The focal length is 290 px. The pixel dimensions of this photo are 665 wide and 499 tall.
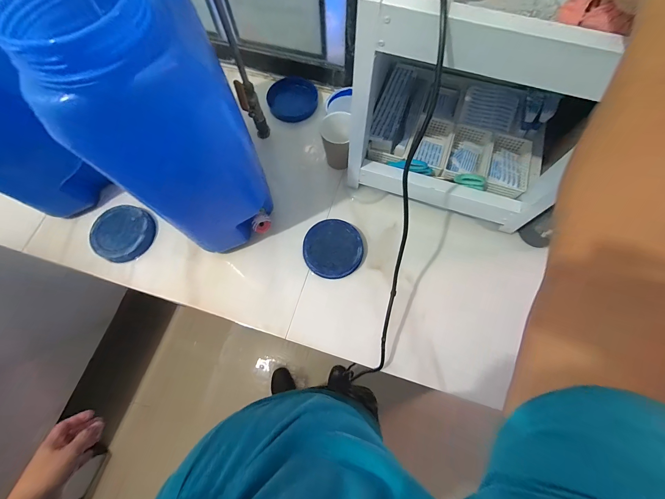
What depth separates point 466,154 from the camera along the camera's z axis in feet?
1.915

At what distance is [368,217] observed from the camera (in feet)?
2.044

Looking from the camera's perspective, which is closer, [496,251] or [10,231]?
[496,251]

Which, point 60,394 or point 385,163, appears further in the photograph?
point 60,394

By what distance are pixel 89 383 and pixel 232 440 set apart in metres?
1.271

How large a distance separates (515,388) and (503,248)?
1.219 feet

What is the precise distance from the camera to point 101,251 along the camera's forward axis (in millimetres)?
582

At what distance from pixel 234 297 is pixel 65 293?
0.696 metres

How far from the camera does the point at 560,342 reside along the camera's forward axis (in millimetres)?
190

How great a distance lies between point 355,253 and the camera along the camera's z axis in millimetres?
568

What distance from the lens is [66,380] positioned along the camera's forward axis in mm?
961

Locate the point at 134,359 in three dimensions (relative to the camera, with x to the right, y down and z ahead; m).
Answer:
(-0.923, 0.510, 1.328)

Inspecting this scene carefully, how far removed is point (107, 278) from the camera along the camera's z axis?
1.933 feet

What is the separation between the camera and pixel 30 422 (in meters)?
0.876

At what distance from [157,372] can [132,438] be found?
281 mm

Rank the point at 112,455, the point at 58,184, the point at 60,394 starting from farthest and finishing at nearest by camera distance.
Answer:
the point at 112,455, the point at 60,394, the point at 58,184

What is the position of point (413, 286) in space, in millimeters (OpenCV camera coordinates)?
(162, 73, 568)

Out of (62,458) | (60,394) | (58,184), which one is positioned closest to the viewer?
(62,458)

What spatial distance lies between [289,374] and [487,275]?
3.590ft

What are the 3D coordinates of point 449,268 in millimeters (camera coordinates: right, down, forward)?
(230, 38, 561)

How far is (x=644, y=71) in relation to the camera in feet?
0.654

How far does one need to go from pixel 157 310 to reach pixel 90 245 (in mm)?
925
